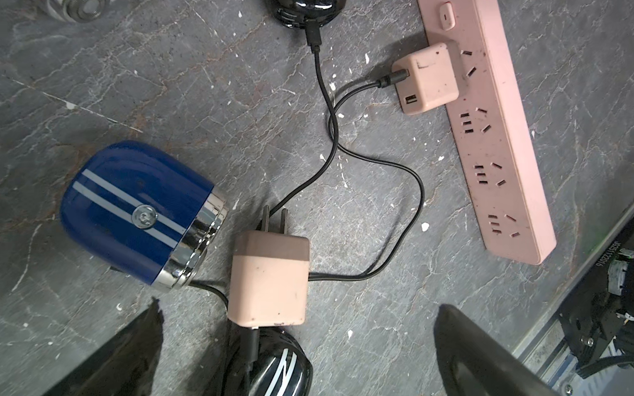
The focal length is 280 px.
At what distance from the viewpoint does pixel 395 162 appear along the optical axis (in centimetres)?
22.2

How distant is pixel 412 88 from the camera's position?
7.90 inches

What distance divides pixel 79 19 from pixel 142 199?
9.3 cm

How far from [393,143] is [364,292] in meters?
0.108

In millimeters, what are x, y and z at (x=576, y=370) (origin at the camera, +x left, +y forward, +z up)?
(-267, 327, -165)

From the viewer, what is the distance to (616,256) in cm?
33.9

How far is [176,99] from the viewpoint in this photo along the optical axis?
155mm

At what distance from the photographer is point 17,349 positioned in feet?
0.450

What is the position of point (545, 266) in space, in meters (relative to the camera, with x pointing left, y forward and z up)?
(-0.231, 0.307, -0.062)

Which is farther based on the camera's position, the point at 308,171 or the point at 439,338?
the point at 308,171

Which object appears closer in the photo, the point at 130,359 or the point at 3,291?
the point at 130,359

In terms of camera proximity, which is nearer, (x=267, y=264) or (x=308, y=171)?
(x=267, y=264)

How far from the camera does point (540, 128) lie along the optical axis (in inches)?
11.44

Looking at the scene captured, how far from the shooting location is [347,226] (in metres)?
0.208

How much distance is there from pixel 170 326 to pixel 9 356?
73mm

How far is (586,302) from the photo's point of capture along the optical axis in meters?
0.323

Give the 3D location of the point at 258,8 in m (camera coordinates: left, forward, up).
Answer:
(0.039, 0.169, 0.116)

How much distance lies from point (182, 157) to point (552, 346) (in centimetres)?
39.2

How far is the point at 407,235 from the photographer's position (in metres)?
0.231

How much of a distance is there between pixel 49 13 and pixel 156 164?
8.4cm

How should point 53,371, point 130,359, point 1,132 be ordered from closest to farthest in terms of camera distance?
point 130,359 → point 1,132 → point 53,371

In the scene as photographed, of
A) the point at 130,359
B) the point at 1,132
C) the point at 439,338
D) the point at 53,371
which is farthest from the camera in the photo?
the point at 53,371

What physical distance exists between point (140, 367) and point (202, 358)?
10.1 cm
